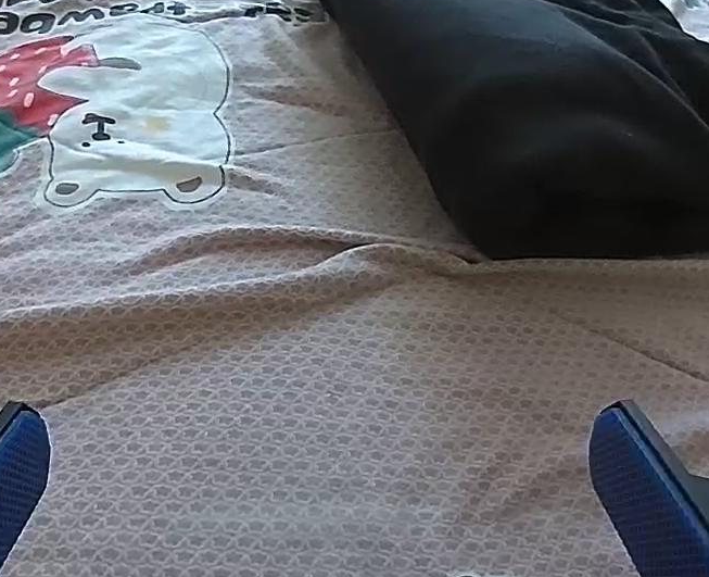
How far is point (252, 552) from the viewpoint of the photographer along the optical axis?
0.518 ft

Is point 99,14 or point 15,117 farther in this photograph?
point 99,14

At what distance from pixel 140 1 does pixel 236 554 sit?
0.313m

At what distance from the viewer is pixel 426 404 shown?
0.645 ft

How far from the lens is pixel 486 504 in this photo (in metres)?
0.177

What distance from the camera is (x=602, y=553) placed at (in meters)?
0.170

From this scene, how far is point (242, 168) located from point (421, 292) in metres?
0.090

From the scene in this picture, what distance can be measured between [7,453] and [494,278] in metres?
0.177

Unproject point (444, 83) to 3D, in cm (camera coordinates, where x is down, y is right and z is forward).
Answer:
(-7.5, 3.4, 23.6)

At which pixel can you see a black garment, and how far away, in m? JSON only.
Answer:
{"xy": [554, 102], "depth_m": 0.219}

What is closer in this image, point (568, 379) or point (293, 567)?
point (293, 567)

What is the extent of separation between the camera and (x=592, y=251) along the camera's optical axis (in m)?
0.242

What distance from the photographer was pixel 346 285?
0.730 feet

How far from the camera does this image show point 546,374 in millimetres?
210

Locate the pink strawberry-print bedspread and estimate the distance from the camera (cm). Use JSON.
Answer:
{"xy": [206, 405], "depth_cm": 18.4}

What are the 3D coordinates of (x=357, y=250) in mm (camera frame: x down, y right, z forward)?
(-13, 1, 230)

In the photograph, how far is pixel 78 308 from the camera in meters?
0.190

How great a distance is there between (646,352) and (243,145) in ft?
0.585

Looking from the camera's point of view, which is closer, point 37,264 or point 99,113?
point 37,264
